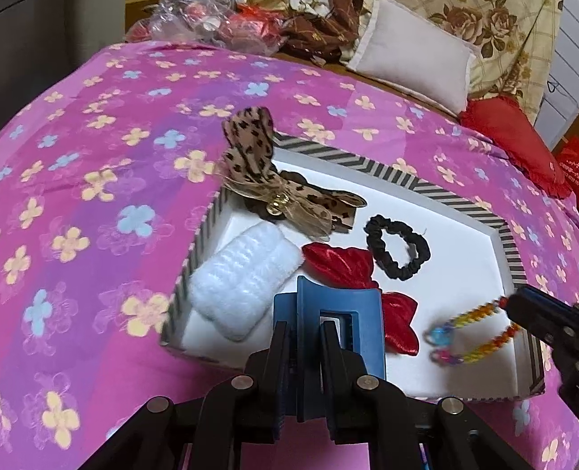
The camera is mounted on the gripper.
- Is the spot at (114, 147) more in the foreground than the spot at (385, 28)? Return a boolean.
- true
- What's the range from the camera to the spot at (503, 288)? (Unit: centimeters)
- 25.1 cm
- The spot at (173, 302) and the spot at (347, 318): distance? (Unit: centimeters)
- 9.9 cm
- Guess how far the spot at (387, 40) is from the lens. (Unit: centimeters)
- 65.9 cm
